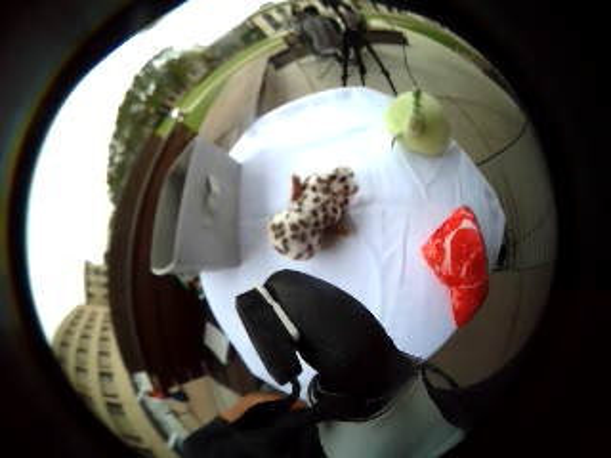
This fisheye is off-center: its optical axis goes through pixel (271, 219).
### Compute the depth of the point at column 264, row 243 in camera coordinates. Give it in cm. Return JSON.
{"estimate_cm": 33.4}

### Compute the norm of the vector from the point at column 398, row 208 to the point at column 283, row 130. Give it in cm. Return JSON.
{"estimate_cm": 34.2}

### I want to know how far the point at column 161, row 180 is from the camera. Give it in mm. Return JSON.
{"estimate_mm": 998}

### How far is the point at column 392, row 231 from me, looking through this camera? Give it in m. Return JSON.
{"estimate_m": 0.197}

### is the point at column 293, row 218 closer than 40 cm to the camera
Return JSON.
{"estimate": true}

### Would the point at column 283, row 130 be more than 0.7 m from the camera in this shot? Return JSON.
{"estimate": false}

